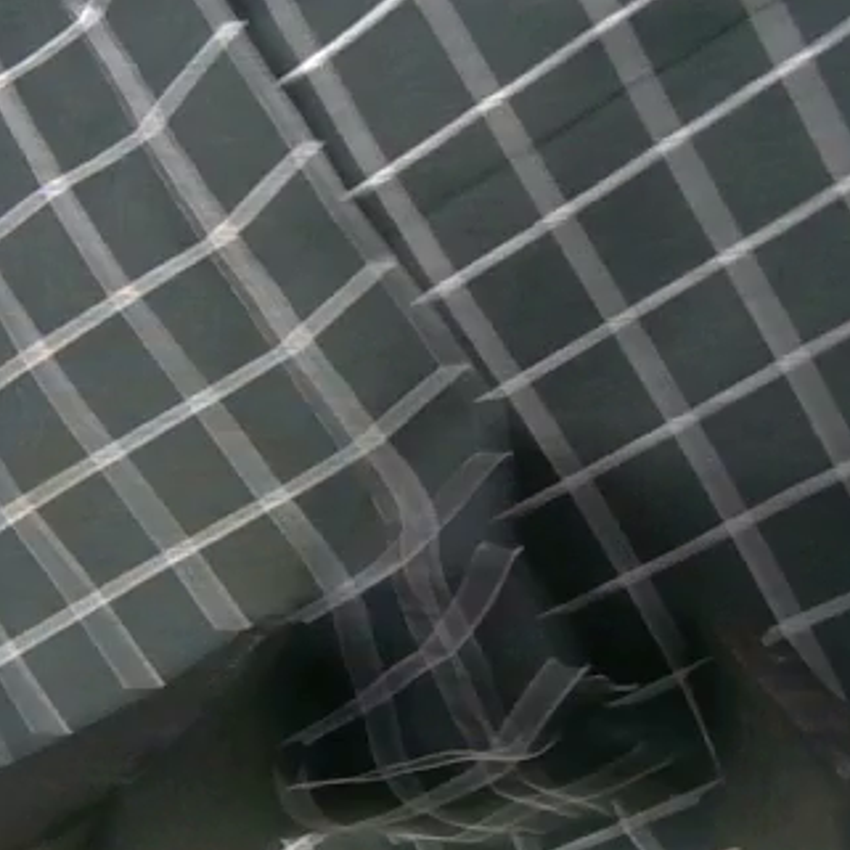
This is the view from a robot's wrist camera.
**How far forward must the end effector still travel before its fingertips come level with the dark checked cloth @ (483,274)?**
Roughly 0.039 m.

